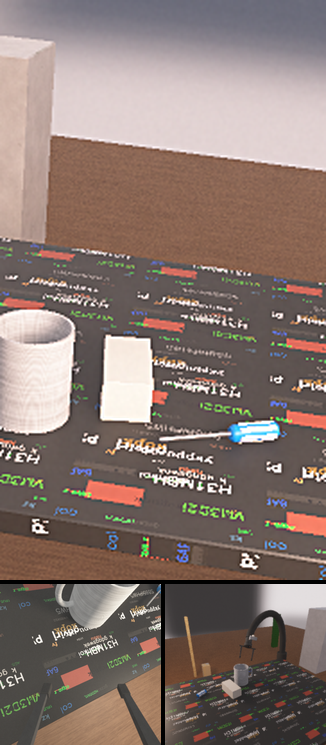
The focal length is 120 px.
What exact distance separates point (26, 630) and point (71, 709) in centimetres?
16.3

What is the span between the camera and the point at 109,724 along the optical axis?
3.645ft

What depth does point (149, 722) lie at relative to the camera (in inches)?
48.73

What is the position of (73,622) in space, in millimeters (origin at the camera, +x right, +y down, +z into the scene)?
(-16, -88, 254)

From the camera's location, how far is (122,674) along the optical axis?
264 mm

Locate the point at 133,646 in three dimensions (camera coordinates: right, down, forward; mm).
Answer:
(124, -41, 288)

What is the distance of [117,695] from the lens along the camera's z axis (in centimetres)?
119.2

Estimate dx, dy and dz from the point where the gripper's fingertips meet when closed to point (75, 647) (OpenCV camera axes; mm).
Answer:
(-16, -58, 97)

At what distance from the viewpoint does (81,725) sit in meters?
1.035

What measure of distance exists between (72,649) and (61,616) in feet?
0.238

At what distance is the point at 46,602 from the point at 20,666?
13.7cm

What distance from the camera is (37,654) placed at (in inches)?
8.63

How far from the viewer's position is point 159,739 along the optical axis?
123.6 centimetres

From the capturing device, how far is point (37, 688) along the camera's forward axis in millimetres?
208

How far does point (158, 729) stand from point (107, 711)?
60.4cm

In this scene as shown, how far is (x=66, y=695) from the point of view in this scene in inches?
8.68

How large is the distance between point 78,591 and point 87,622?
0.060 meters

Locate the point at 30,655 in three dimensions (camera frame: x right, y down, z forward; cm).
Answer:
(-8.9, -1.6, 21.5)

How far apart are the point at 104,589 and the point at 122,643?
141 millimetres
